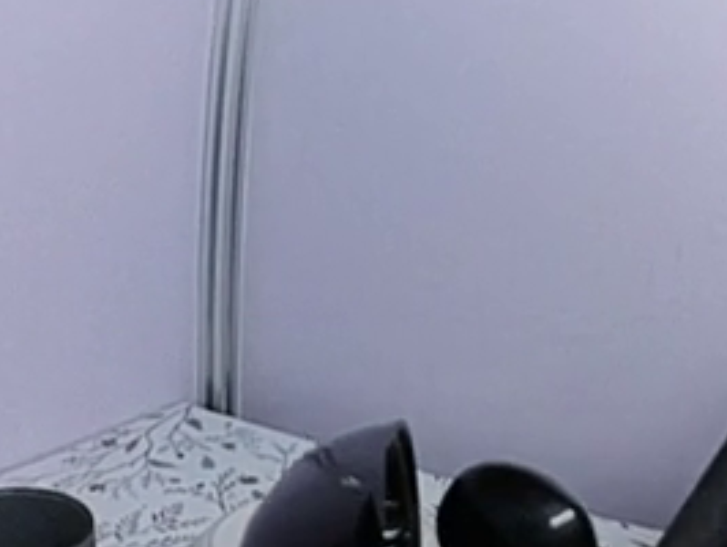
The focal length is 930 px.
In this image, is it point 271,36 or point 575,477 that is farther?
point 271,36

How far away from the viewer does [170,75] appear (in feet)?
2.81

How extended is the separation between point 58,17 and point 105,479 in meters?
0.38

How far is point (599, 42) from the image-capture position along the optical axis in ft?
2.36

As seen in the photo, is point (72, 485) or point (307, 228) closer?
point (72, 485)

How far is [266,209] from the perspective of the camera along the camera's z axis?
91.7 centimetres

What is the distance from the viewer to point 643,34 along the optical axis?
69.9 centimetres

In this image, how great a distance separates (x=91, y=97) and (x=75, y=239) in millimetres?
122

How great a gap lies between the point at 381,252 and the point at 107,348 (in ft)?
0.88

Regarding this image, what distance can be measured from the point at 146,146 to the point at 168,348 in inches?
7.99

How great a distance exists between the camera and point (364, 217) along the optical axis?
0.86m

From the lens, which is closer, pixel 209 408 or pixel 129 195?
pixel 129 195

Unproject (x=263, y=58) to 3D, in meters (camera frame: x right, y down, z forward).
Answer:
(-0.101, -0.208, 0.896)

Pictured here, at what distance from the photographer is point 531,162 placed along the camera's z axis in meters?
0.77

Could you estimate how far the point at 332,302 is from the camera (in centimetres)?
89.2

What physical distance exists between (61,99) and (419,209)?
1.070 feet

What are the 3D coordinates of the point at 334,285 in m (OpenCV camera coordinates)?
(-0.027, 0.012, 0.887)

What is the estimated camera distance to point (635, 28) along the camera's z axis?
0.70 metres

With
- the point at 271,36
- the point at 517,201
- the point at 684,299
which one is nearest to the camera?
the point at 684,299

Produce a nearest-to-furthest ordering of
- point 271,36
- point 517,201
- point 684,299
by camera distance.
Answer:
point 684,299, point 517,201, point 271,36

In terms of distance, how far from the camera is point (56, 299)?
78.0 cm

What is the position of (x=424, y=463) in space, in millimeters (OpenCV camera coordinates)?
(56, 178, 863)

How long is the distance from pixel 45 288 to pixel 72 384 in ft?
0.32
